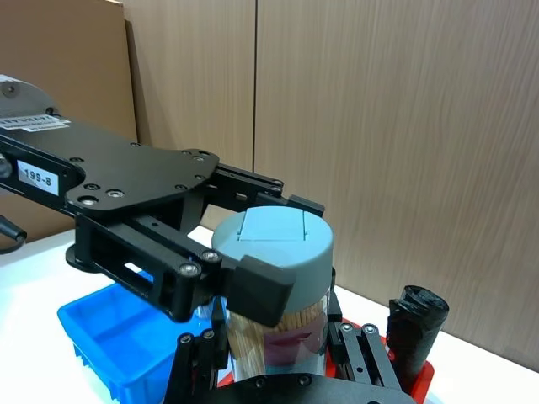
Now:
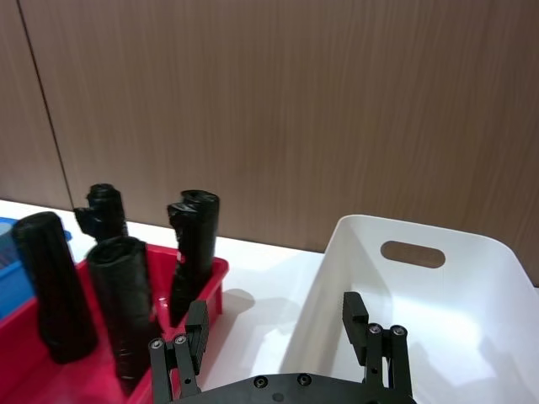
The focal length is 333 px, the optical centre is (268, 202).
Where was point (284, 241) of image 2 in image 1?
[474, 337]
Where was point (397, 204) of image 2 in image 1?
out of view
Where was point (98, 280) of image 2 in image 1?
hidden
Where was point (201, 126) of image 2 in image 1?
[402, 200]
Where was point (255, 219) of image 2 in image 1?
hidden
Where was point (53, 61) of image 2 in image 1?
[267, 120]
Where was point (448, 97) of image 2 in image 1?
out of view
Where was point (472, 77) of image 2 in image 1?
out of view
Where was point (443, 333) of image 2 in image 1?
out of view
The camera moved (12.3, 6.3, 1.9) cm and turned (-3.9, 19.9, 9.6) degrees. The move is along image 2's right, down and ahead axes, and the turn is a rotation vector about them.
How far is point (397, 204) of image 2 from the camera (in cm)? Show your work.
Match in image 1: out of view, so can't triangulate
Estimated depth ≈ 49.1 cm
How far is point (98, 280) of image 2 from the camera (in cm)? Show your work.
Match in image 1: hidden, so can't triangulate
Estimated depth ≈ 25.3 cm
